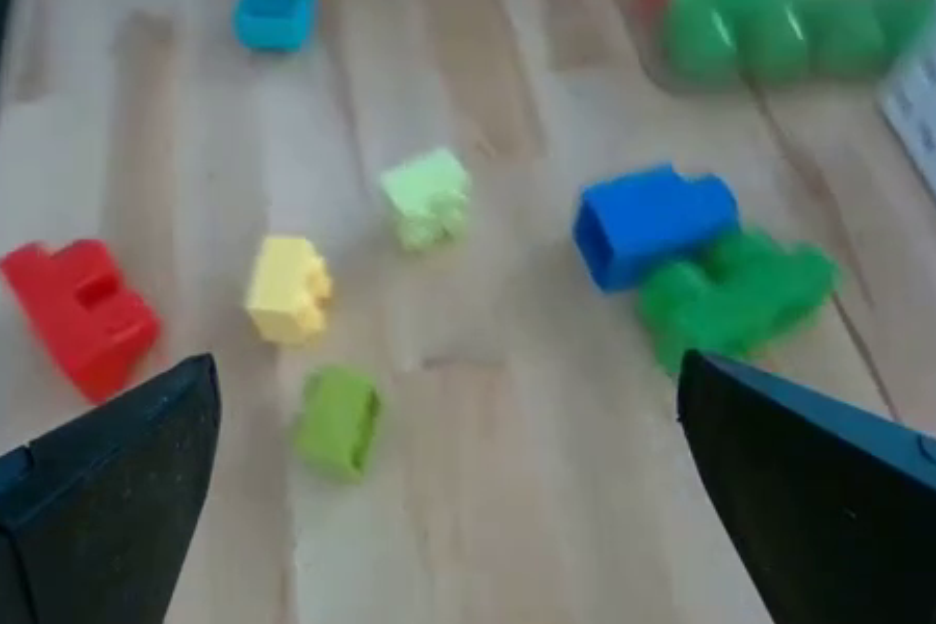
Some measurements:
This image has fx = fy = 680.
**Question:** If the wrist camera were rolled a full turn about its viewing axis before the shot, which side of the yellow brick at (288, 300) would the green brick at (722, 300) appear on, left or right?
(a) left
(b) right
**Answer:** b

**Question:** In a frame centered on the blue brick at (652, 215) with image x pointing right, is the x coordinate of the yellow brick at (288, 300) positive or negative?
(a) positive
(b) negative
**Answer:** b

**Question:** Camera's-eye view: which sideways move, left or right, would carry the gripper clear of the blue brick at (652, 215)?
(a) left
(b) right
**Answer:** a

